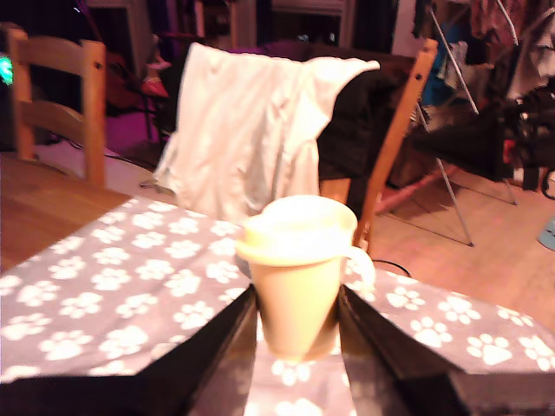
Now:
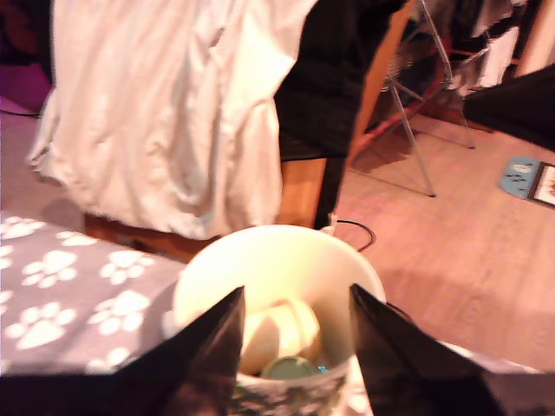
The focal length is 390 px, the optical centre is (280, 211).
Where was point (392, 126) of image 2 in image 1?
[434, 180]
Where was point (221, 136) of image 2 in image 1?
[282, 162]
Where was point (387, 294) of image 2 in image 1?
hidden
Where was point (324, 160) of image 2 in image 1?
[349, 180]
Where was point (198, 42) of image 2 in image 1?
[272, 106]
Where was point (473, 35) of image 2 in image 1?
[506, 100]
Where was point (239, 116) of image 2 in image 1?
[294, 150]
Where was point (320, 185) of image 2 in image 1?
[345, 199]
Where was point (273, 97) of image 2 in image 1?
[316, 139]
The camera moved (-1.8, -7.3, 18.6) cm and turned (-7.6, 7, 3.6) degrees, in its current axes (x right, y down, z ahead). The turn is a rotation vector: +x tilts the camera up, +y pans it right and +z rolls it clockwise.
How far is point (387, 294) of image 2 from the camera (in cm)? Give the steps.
Same point in image 1: hidden, so can't triangulate
Depth by eye ~ 122.9 cm
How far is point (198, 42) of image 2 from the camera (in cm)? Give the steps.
Same point in image 1: (272, 106)
Lens distortion: small
Without the rotation = (272, 106) rotated by (7.6, -7, -3.6) degrees = (214, 49)
Disparity in x = 214 - 198 = 16 px
Pixels from centre = 214 - 280 = -66 px
Depth = (focal length * move right - pixels from centre * move ahead) / disparity = (390 * (-1.8) - (-66) * 18.6) / 16 = (-702 - (-1227.6)) / 16 = 525.6 / 16 = 32.9 cm
